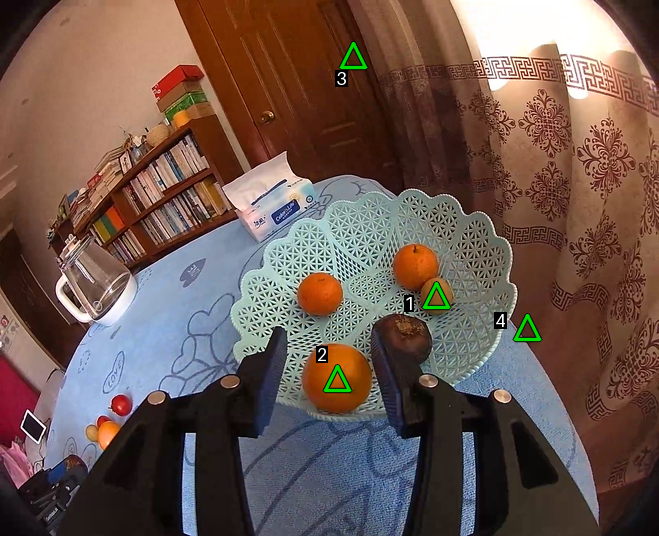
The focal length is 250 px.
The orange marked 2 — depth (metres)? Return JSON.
{"result_m": 0.096}
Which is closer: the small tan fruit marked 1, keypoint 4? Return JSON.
{"result": "small tan fruit marked 1"}
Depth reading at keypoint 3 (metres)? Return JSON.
{"result_m": 0.884}
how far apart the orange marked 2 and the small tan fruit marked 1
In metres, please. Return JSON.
{"result_m": 0.115}
